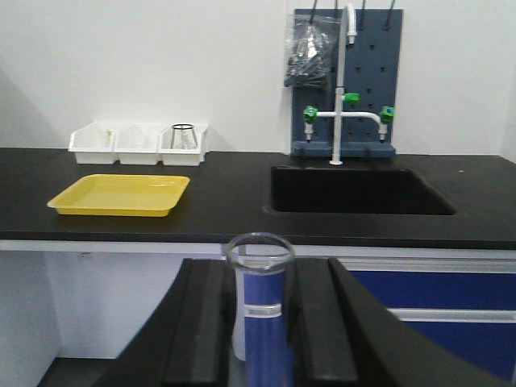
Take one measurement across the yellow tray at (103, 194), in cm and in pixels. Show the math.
Physical size ≈ 32.9 cm
Edges: (59, 194), (181, 196)
Apparent size = sqrt((181 - 59)^2 + (196 - 194)^2) = 122 px
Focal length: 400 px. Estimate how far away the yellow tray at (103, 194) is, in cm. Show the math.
Distance = focal length * physical size / apparent size = 400 * 32.9 / 122 = 107.9 cm
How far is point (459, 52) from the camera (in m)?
1.500
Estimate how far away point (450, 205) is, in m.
1.128
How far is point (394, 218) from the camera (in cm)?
103.1
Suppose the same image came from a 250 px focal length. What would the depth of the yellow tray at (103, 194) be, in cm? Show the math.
Distance = focal length * physical size / apparent size = 250 * 32.9 / 122 = 67.4 cm
